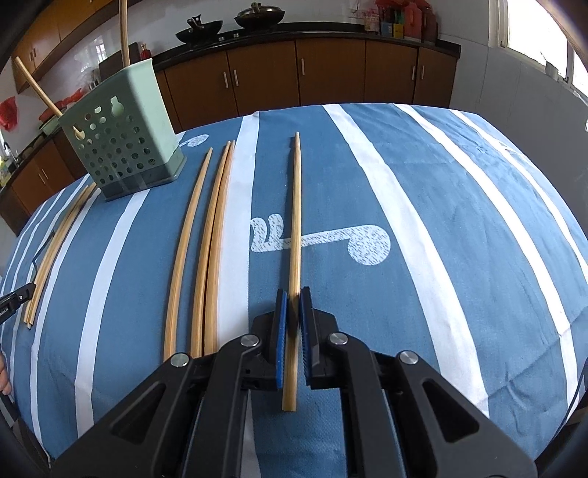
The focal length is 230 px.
**What is the depth value of the surface at (351, 107)? (Unit: millimeters)**
313 mm

**From this vantage point, how far off is the surface at (394, 118)? (Unit: millimeters)**
280 mm

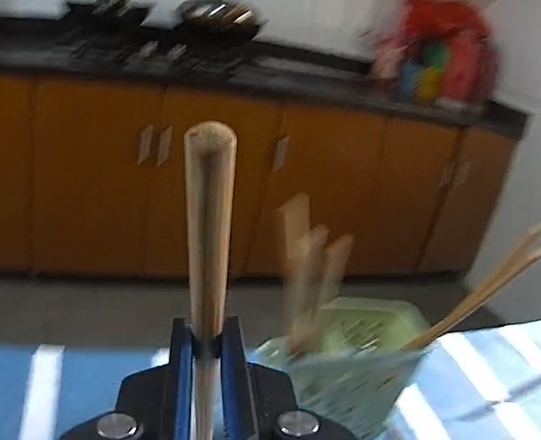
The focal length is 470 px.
**What is the depth value of the surface at (48, 152)? (Unit: millimeters)**
1285 mm

**From this vantage point, how far off is the surface at (372, 62)? (Unit: millimeters)**
2106 mm

